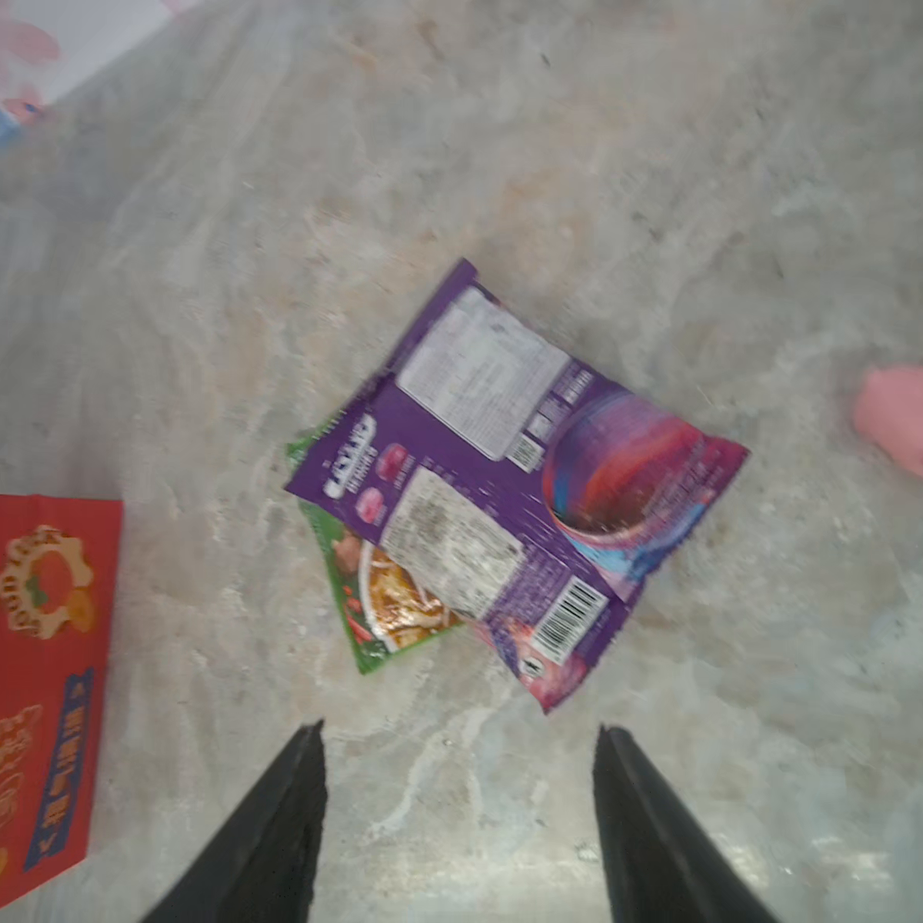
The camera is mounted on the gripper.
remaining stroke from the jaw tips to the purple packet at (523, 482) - 133 millimetres
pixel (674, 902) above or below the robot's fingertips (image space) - below
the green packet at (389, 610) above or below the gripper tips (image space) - above
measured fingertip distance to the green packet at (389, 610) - 171 millimetres
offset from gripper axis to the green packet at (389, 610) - left 34 millimetres / down 92 millimetres
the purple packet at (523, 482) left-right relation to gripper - right
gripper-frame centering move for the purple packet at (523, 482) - right 29 millimetres / down 20 millimetres
